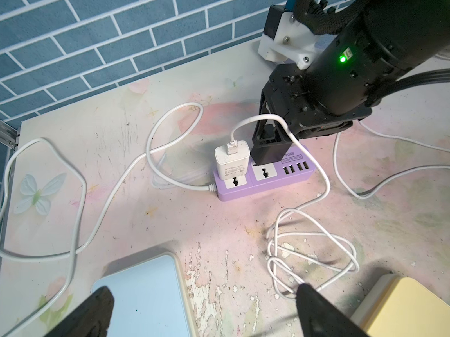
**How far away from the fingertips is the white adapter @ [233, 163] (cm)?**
17 cm.

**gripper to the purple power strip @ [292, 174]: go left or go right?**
Right.

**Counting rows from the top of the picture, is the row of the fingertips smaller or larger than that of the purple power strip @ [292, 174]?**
Larger.

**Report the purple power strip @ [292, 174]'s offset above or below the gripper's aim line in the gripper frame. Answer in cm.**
4 cm down.

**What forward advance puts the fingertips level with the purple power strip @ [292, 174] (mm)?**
198 mm.

